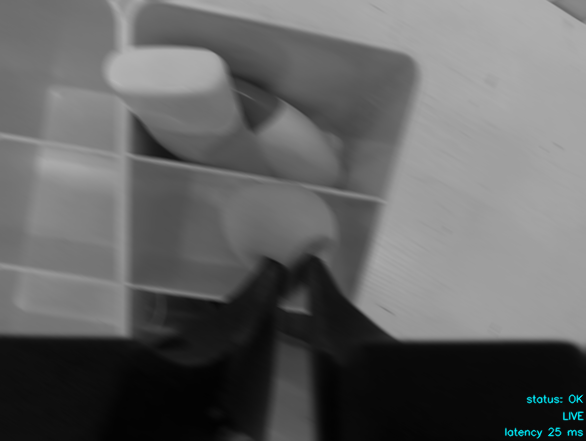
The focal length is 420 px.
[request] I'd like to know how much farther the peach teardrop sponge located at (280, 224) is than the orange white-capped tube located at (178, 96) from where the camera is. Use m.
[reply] 0.026 m
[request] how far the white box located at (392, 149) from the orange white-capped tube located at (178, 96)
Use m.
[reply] 0.077 m
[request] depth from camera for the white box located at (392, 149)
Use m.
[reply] 0.153 m
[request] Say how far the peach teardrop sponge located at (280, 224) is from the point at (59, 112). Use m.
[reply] 0.190 m
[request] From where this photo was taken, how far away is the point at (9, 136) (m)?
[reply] 0.151 m
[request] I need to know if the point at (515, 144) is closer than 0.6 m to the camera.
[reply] yes
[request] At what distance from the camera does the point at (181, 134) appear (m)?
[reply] 0.143 m
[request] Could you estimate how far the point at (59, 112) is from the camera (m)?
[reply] 0.258 m
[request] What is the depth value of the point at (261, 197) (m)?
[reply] 0.149 m
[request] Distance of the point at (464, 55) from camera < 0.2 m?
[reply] no
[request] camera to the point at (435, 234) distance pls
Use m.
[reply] 0.271 m
